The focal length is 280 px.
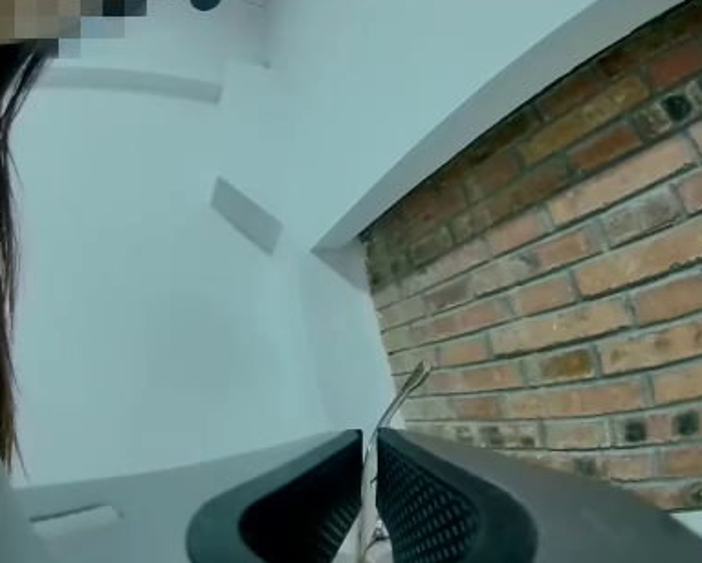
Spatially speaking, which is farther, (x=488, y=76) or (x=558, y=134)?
(x=558, y=134)

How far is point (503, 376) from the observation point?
1.442 feet

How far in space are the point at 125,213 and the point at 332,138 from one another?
1.844 feet

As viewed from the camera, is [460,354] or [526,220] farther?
[460,354]

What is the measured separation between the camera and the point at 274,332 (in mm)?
655

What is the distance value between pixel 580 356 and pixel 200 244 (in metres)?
0.83

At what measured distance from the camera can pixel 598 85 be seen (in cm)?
28.7

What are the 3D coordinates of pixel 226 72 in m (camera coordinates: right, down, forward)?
(-0.478, -0.786, 0.871)

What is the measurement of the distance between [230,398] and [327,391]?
0.747 feet

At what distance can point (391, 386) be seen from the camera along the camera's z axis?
0.70 m

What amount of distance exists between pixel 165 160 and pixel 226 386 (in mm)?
652

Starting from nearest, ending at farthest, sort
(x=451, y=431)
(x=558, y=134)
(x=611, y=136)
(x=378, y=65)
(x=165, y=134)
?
(x=611, y=136) → (x=558, y=134) → (x=378, y=65) → (x=451, y=431) → (x=165, y=134)

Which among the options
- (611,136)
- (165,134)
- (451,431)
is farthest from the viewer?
(165,134)

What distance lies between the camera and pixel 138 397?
0.50m

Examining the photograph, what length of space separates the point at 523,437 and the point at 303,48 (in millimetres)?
1172

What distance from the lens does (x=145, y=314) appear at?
1.844ft

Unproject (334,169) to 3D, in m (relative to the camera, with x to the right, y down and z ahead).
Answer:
(-0.039, -0.252, 0.602)

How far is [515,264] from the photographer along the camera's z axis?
1.404 ft

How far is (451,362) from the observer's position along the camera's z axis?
1.767 ft

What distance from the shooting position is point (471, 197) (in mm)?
500

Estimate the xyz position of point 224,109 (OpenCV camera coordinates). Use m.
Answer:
(-0.435, -0.586, 0.828)

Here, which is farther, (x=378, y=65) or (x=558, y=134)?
(x=378, y=65)

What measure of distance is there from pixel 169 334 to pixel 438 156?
676 mm
